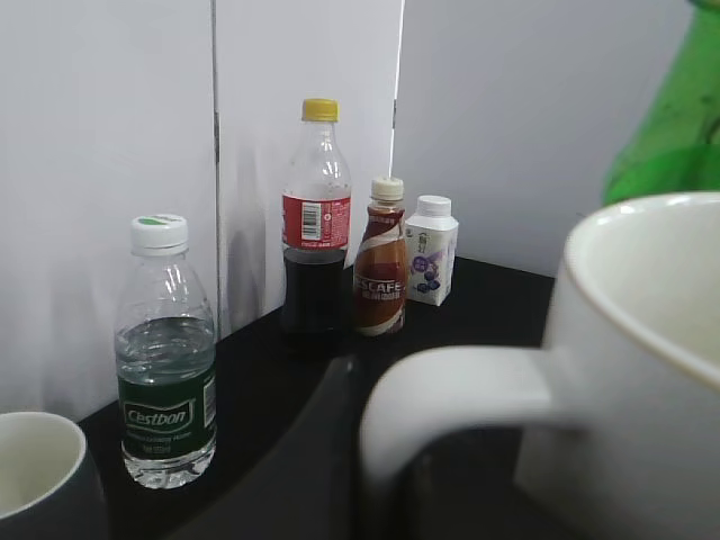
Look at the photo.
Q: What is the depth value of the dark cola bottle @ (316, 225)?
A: about 48.6 centimeters
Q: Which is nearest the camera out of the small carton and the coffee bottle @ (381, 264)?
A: the coffee bottle
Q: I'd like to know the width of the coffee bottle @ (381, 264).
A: about 5.1 centimeters
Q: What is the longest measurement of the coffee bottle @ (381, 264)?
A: about 16.2 centimeters
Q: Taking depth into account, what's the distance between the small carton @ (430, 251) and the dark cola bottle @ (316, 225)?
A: about 21.4 centimeters
